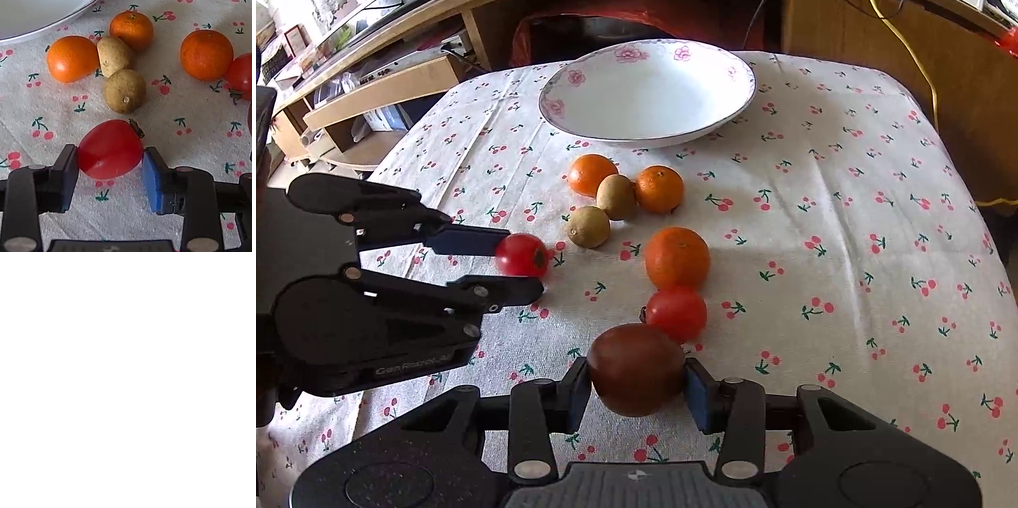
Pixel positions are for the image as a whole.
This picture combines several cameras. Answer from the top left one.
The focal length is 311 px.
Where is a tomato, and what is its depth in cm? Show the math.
Location: (111, 149)
Edge pixels: (94, 127), (123, 175)
Apparent size = √((123 − 94)² + (175 − 127)²) = 56 px
True size ≈ 2.8 cm
Depth = focal length × true size ÷ apparent size = 311 × 2.8 ÷ 56 = 15.5 cm
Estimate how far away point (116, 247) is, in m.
0.057
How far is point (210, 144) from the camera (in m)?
0.171
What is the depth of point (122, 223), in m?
0.147
